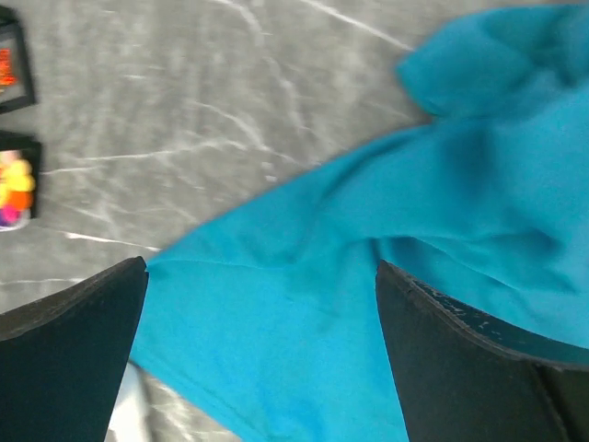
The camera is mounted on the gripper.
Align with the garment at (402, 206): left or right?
Right
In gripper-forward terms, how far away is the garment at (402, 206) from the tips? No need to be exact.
Approx. 8cm
